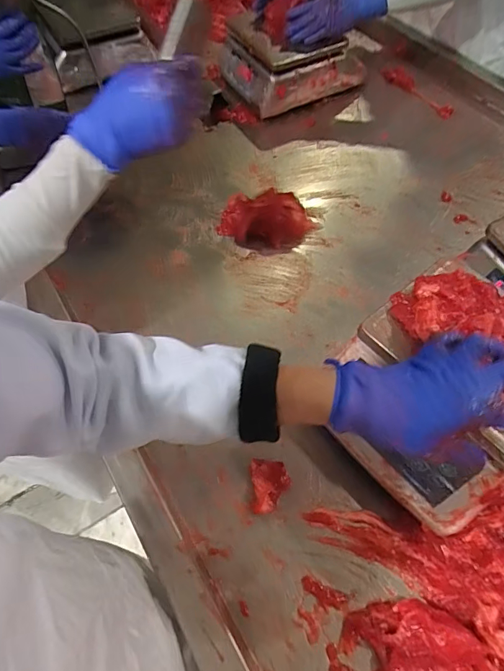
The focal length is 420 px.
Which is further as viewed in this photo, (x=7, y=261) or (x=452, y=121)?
(x=452, y=121)

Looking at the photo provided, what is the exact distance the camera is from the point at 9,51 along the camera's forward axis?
0.72 meters

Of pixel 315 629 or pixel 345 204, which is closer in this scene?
pixel 315 629

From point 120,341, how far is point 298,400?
146 mm

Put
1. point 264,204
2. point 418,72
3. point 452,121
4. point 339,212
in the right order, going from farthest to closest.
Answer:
point 418,72 → point 452,121 → point 339,212 → point 264,204

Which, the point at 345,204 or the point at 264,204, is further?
the point at 345,204

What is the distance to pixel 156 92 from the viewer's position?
39.3cm

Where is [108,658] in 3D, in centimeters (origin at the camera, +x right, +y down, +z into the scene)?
(-8.8, 20.0, 26.0)

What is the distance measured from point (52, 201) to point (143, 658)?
408mm

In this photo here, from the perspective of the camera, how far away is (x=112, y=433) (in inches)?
12.69

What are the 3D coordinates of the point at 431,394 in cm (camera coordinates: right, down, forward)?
(13.7, 4.5, 32.0)

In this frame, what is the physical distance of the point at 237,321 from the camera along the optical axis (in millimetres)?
648

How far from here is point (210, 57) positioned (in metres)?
1.02

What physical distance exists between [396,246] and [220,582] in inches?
22.57

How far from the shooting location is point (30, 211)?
41.1cm

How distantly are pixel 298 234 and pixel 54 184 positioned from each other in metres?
0.42

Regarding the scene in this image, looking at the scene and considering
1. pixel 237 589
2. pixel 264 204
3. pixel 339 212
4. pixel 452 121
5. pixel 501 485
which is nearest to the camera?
pixel 501 485

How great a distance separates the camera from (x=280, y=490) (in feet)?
1.64

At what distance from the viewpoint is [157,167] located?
2.691ft

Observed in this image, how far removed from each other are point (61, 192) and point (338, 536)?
1.570 ft

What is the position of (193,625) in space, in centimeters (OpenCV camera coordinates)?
(-5.6, 28.2, 40.8)

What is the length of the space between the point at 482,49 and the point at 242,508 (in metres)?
1.07

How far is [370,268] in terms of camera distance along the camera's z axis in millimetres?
699
